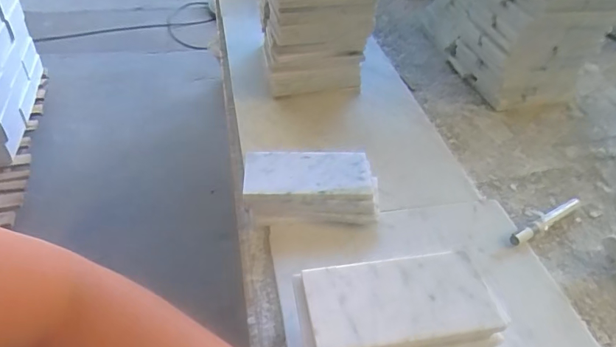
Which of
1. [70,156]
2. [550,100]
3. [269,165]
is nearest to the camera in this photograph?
[269,165]

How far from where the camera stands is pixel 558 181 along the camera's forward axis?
635 mm

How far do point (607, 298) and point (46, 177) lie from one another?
1544mm

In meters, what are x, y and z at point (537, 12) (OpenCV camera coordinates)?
(0.350, -0.245, 0.685)

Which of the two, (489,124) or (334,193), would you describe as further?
(489,124)

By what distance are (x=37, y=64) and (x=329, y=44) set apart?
132.8 cm

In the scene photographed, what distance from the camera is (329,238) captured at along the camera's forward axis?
1.750ft

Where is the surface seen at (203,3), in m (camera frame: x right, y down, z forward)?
(-0.458, -0.740, 1.956)

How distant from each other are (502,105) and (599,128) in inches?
6.05

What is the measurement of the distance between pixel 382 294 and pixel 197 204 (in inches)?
50.16

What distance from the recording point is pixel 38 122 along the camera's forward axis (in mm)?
1520

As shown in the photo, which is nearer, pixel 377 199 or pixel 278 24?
pixel 377 199

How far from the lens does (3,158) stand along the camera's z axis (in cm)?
134.2

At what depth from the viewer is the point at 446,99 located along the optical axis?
0.781 meters

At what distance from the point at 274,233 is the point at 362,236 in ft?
0.341

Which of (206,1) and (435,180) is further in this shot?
(206,1)

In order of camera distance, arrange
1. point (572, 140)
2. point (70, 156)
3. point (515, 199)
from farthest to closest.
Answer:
1. point (70, 156)
2. point (572, 140)
3. point (515, 199)

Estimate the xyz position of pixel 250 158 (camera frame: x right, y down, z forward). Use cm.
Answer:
(-7.1, -1.9, 55.2)

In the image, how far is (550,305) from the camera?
0.475m

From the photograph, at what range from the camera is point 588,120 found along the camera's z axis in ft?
2.471

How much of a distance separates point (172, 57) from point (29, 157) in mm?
716

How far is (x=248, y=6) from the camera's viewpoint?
82.3 cm

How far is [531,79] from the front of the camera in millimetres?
741
